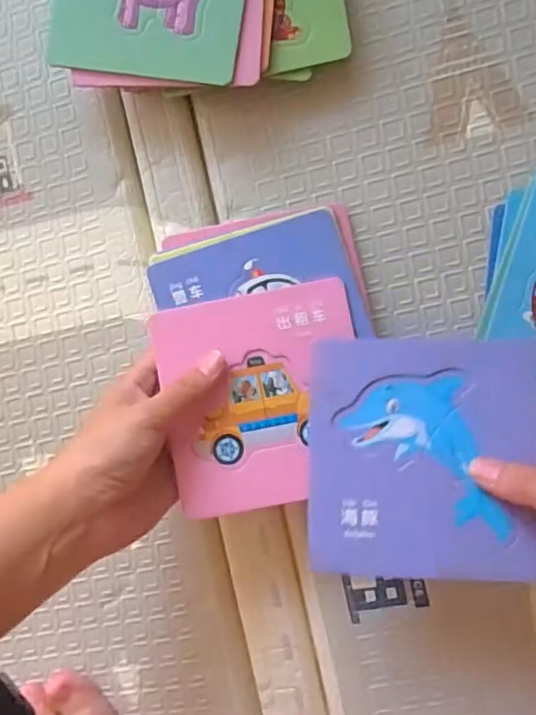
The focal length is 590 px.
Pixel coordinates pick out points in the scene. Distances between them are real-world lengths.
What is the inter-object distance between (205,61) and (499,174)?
193mm

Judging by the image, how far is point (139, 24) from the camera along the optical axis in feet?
1.13

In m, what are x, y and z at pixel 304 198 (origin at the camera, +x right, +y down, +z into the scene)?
(0.024, -0.103, 0.377)

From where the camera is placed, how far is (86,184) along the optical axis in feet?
1.28

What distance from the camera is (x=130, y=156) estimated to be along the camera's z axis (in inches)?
15.33

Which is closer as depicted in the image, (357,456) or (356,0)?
(357,456)

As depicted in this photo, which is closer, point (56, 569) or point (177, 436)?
point (56, 569)

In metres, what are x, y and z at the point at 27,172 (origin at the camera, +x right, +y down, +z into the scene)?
(-0.166, -0.128, 0.393)

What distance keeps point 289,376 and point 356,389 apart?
0.148 ft

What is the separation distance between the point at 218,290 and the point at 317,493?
132 millimetres

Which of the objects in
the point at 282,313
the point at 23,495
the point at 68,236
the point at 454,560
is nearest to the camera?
the point at 23,495

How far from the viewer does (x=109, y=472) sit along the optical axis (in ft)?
1.00

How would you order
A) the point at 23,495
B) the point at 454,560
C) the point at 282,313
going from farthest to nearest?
1. the point at 282,313
2. the point at 454,560
3. the point at 23,495

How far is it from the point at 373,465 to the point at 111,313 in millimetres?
204

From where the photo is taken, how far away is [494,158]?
14.37 inches

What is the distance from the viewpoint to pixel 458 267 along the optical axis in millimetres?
373

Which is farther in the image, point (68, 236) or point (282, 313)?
point (68, 236)

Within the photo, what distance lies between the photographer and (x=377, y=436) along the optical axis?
318 millimetres

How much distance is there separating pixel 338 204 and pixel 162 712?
1.220 ft

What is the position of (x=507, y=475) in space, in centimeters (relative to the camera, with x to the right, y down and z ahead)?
(11.7, 5.8, 29.4)

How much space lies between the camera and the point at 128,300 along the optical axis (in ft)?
1.30

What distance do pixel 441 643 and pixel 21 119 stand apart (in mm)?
452

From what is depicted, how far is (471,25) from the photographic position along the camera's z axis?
0.36 m
